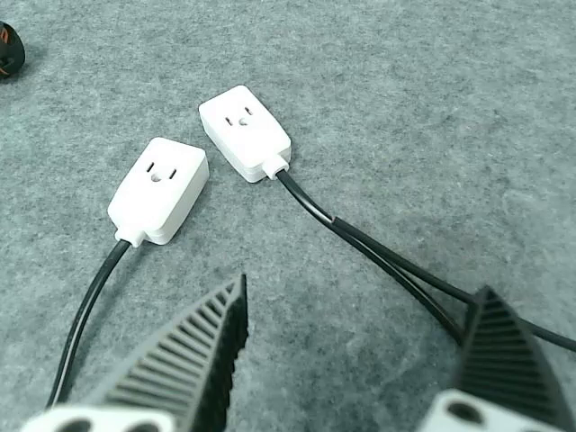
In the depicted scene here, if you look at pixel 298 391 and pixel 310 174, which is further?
pixel 310 174

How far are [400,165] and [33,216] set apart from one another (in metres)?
0.188

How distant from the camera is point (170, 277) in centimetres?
18.5

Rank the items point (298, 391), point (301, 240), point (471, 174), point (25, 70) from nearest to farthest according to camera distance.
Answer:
point (298, 391), point (301, 240), point (471, 174), point (25, 70)

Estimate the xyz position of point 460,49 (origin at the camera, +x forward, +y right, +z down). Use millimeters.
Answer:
(264, 113, -109)

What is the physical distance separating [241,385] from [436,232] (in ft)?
0.380

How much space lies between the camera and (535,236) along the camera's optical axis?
201 millimetres

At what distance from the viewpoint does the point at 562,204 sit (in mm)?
212

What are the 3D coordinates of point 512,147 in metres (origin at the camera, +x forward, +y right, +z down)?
(0.223, 0.124, -0.039)

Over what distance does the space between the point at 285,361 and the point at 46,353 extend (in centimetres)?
10.2

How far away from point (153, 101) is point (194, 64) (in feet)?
0.123

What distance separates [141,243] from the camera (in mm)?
191

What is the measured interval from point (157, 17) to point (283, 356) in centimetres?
22.4

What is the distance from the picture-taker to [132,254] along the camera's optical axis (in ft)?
0.622

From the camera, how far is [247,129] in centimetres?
20.1

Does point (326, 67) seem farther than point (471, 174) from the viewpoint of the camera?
Yes

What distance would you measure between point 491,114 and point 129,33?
224 millimetres

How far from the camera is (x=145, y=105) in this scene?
0.231 meters

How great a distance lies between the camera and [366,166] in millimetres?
218

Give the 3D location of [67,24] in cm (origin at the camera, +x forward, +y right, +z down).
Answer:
(25.7, -13.8, -12.2)

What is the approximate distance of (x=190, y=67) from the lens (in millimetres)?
246

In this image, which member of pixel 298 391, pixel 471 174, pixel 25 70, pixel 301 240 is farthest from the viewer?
pixel 25 70
